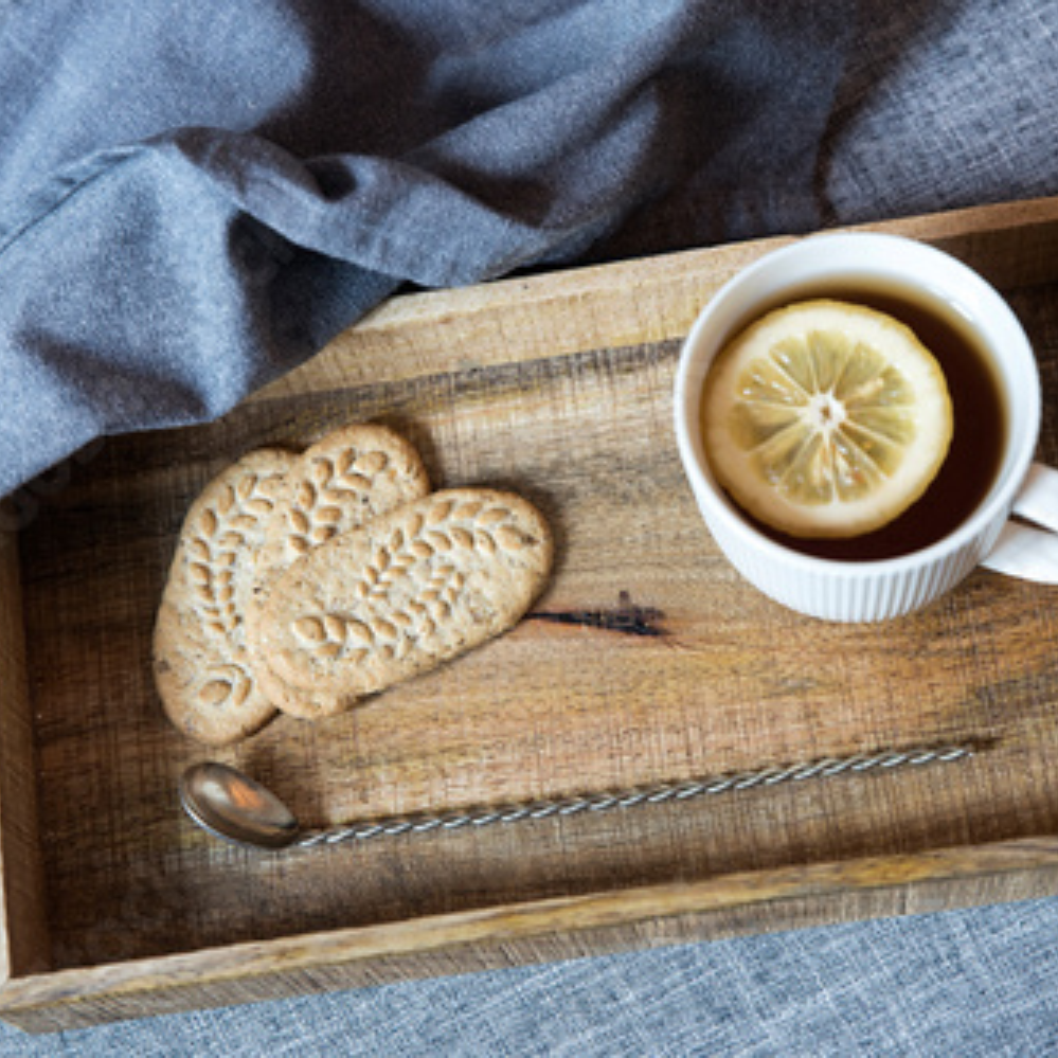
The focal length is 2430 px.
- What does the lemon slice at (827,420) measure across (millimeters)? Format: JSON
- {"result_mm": 57}
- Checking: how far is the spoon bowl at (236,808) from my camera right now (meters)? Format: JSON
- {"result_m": 0.633}
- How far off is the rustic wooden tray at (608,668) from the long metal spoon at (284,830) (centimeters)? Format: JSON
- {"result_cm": 9.5}
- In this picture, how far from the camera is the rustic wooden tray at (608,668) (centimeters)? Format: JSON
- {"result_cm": 64.5}
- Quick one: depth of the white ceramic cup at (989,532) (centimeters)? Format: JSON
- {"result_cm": 58.7}
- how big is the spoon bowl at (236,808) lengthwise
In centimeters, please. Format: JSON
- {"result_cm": 3.3}
